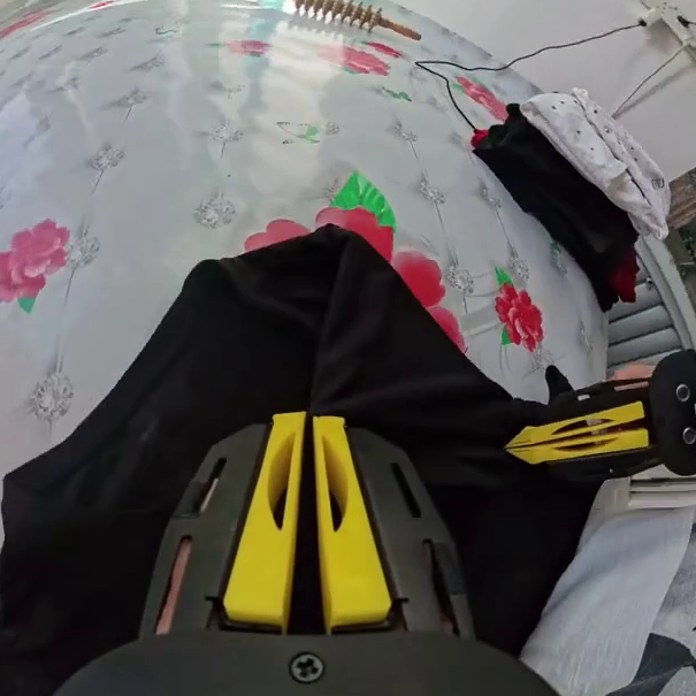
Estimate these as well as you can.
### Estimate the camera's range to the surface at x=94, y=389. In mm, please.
about 182 millimetres

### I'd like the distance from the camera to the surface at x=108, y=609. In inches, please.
about 4.8 inches

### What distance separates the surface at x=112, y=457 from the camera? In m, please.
about 0.166 metres

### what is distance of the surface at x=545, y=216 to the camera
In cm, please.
about 45.3 centimetres

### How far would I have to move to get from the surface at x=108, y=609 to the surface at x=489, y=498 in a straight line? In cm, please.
about 31.2 centimetres

